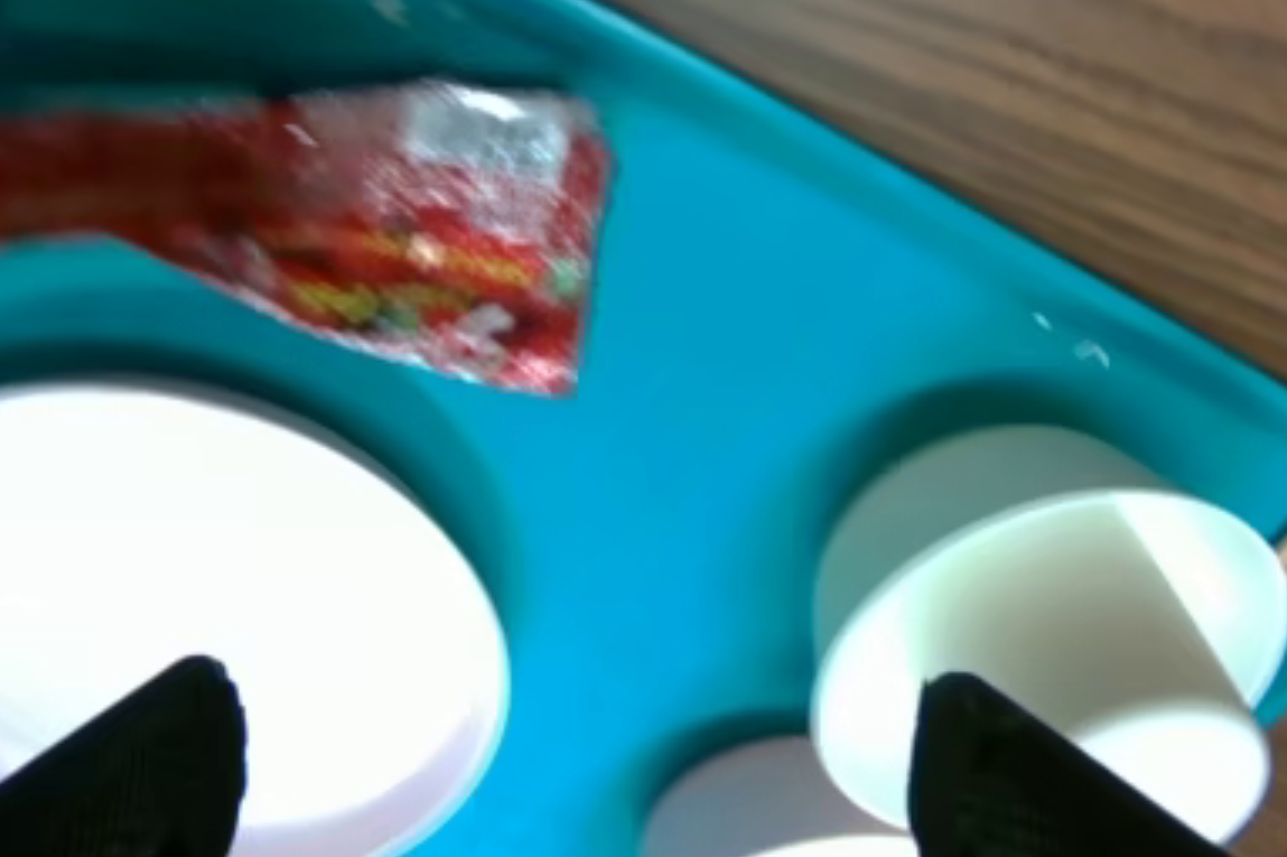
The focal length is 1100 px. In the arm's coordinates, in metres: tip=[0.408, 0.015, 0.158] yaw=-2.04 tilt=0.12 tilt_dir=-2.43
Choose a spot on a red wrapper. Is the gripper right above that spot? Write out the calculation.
Red wrapper: pixel (388, 210)
Going straight down, the gripper lands at: (504, 142)
Gap right in the image ≈ -0.025 m
Gap up in the image ≈ -0.013 m
Image right, in the arm's axes = (cos(yaw), sin(yaw)) = (cos(-2.04), sin(-2.04)) = (-0.452, -0.892)
Image up, in the arm's axes = (-sin(yaw), cos(yaw)) = (0.892, -0.452)
Move = gap right × image right + gap up × image up = -0.025 × (-0.452, -0.892) + (-0.013) × (0.892, -0.452) = (0.000, 0.028) m
Target = tip + move = (0.408, 0.015) + (0.000, 0.028) = (0.408, 0.043) m
Distance to move = √(0.000² + 0.028²) = 0.028 m
Lined up (within 0.02 m)? 0.028 ≥ 0.02, so no
